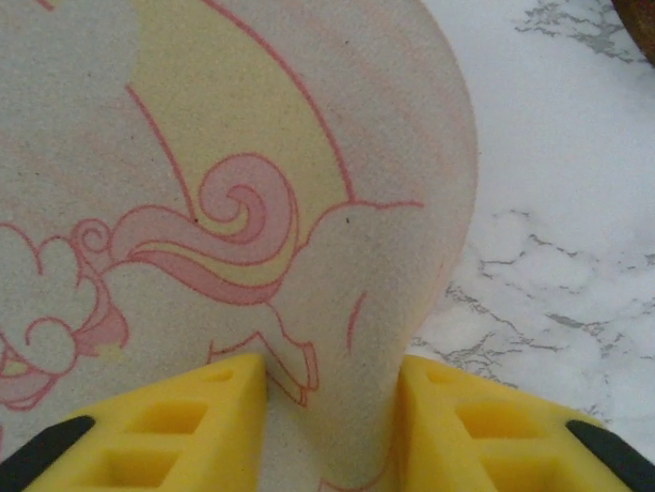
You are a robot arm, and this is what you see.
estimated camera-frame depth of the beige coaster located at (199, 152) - 81 mm.
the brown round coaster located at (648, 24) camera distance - 102 mm.
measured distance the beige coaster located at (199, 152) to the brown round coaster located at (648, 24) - 112 mm.
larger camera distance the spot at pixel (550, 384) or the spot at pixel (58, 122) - The spot at pixel (550, 384).
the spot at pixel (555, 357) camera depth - 117 mm.
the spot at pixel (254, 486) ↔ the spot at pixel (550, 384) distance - 85 mm.
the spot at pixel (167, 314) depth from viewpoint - 85 mm.
